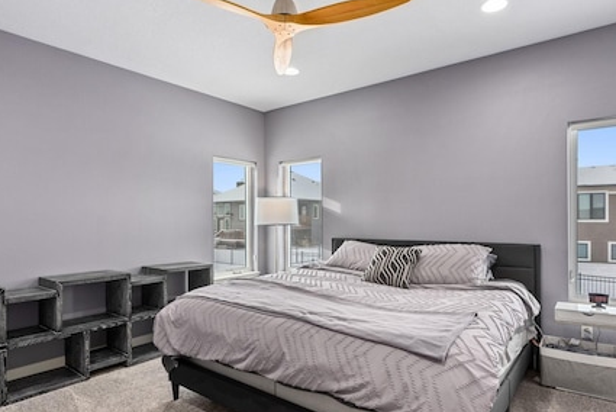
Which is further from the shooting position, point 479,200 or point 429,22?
point 479,200

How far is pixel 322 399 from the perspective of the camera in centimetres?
192

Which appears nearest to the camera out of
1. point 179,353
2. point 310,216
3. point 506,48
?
point 179,353

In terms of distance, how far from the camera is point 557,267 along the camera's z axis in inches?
123

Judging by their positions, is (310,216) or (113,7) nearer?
(113,7)

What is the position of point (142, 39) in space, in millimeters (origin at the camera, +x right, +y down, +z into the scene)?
(-1354, -1360, 3260)

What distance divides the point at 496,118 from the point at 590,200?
1041 millimetres

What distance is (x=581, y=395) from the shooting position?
8.80 ft

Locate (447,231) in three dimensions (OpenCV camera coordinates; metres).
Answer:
(1.38, 0.26, 3.75)

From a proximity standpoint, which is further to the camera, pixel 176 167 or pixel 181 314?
pixel 176 167

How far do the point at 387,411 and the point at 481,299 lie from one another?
1.27m

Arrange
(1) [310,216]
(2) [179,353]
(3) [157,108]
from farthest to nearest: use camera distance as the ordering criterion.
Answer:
(1) [310,216] > (3) [157,108] > (2) [179,353]

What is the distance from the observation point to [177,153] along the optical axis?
4.33 m

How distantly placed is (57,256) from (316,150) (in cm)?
294

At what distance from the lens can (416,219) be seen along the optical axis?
398 cm

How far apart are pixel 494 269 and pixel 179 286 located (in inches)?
127

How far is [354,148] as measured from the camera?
451 centimetres

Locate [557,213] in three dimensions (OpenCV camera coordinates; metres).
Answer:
(2.08, 0.07, 3.15)

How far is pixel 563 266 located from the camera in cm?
311

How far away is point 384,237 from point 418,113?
1352 millimetres

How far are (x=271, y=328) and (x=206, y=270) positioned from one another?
7.45 ft

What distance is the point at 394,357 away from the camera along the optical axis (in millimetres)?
1677

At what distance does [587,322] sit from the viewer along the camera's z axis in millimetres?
2699
